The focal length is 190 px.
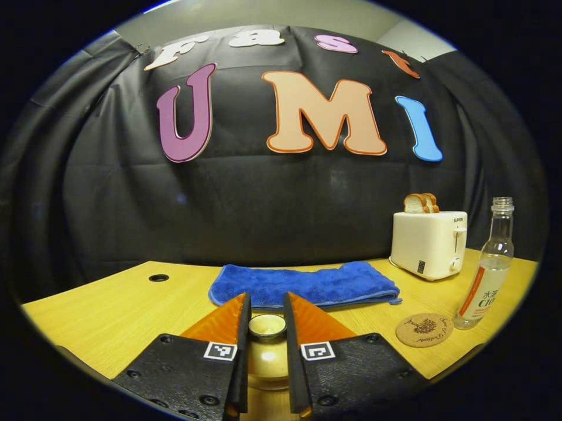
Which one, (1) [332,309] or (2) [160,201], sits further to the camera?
(2) [160,201]

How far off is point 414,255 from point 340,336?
1.222ft

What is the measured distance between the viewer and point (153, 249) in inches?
19.23

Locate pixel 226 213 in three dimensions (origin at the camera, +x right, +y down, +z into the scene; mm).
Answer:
(-143, 9, 480)

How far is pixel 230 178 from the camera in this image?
461 mm

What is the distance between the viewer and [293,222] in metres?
0.478

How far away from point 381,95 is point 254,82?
0.404 metres

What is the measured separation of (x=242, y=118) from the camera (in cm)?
43.2

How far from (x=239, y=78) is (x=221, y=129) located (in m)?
0.209

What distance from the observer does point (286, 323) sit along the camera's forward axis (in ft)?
0.307

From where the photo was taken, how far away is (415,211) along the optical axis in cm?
35.7

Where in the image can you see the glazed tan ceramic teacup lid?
[267,345]

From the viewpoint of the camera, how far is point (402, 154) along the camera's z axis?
442 millimetres

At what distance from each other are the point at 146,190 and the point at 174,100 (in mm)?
334

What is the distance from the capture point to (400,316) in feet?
0.623

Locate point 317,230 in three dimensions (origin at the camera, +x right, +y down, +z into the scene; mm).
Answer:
(96, 58, 479)

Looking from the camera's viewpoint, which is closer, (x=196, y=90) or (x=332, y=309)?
(x=332, y=309)

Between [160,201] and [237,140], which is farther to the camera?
[160,201]
